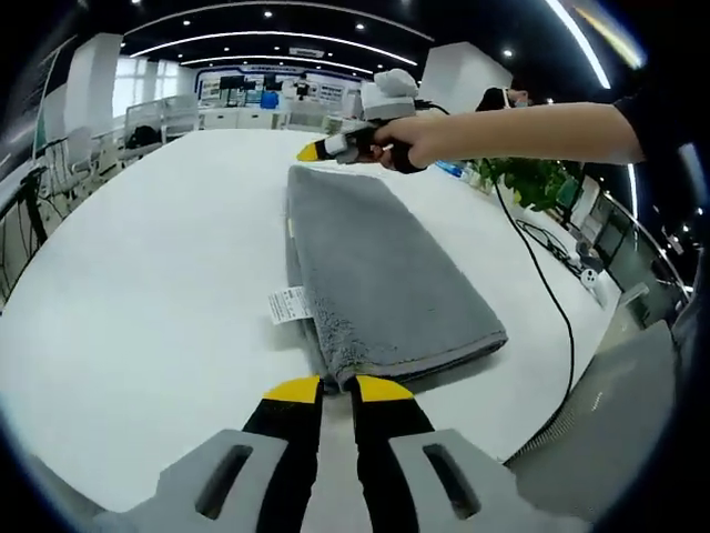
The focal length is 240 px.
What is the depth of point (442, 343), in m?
0.143
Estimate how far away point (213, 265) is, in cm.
19.7
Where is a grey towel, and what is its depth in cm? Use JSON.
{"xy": [397, 313], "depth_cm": 15.6}
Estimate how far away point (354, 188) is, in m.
0.345
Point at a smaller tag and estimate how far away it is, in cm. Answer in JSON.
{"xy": [286, 304], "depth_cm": 15.8}
